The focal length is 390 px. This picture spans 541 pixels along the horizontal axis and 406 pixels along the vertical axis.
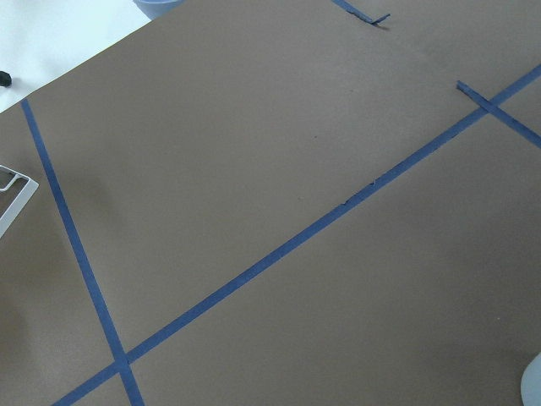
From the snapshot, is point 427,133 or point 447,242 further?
point 427,133

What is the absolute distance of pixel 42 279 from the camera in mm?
386

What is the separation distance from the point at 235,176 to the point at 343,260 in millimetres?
138

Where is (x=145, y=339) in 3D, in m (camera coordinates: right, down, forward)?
(-0.107, 0.115, 0.335)

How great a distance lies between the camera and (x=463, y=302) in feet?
0.969

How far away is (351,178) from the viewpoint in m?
0.365

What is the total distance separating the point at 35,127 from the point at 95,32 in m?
0.333

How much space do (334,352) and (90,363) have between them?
0.208m

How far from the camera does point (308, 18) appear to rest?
0.480 m

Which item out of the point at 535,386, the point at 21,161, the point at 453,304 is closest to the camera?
the point at 535,386

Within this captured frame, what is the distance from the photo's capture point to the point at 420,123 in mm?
377

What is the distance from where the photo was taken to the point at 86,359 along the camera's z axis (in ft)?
1.110

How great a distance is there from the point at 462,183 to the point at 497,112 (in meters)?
0.086

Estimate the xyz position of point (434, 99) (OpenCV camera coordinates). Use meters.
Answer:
(0.161, -0.104, 0.386)

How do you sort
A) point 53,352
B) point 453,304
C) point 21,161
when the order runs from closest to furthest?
point 453,304 < point 53,352 < point 21,161

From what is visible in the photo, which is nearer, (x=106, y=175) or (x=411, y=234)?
(x=411, y=234)

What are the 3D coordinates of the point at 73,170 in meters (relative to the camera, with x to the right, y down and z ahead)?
(-0.223, -0.039, 0.446)

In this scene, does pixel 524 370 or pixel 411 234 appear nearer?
pixel 524 370

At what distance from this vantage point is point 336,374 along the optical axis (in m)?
0.291

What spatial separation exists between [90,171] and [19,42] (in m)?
0.542

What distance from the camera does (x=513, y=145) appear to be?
346 mm

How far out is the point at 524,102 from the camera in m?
0.363

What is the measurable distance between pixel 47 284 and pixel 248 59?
327 mm
